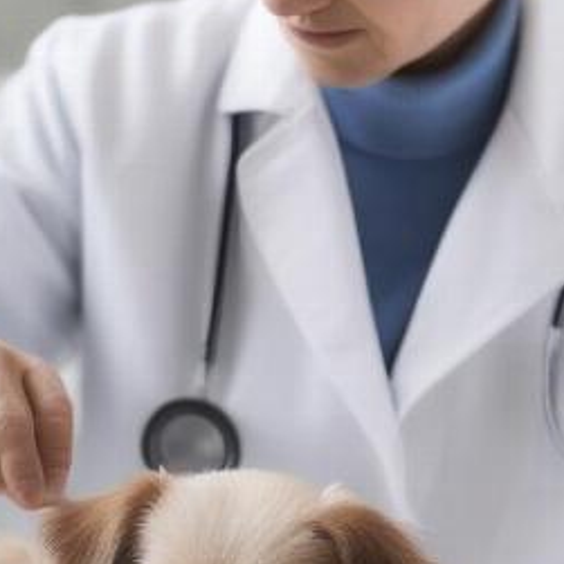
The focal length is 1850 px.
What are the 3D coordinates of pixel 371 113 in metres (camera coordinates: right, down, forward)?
(0.06, -0.11, 1.18)

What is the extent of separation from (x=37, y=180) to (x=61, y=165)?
22 millimetres

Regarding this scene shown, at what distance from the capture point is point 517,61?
1.23m

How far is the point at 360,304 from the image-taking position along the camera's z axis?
1.12 metres

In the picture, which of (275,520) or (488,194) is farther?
(488,194)

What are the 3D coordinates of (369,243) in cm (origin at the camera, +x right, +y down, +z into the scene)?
(6, -2, 119)

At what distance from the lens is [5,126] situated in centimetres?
125

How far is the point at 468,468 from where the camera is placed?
115cm

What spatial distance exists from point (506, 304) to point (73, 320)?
1.04 feet

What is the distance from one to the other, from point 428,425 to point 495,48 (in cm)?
27

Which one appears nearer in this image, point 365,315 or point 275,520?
point 275,520

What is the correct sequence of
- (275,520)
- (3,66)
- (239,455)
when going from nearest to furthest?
(275,520) → (239,455) → (3,66)

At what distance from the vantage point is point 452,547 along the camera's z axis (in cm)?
116

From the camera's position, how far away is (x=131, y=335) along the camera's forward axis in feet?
3.91

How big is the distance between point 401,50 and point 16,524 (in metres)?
0.68

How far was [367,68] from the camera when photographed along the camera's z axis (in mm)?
1065

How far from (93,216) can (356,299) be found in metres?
0.20

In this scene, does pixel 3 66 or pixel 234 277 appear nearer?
pixel 234 277

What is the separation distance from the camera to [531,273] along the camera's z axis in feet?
3.74

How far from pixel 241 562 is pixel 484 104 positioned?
53 centimetres

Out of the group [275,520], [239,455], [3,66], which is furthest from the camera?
[3,66]

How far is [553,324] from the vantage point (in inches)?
45.3

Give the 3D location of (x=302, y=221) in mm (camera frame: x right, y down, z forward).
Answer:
(13, -38, 1141)
